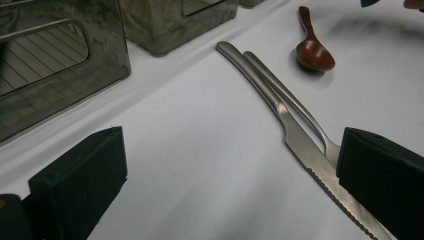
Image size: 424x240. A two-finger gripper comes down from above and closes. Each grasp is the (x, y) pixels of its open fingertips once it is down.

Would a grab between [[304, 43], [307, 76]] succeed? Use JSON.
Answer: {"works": false, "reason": "blocked"}

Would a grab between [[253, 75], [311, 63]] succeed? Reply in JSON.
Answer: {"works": false, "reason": "finger_hits_object"}

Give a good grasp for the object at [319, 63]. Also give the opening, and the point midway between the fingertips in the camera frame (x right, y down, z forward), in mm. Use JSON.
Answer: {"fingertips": [[284, 69], [336, 58]], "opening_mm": 77, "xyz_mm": [112, -62, 239]}

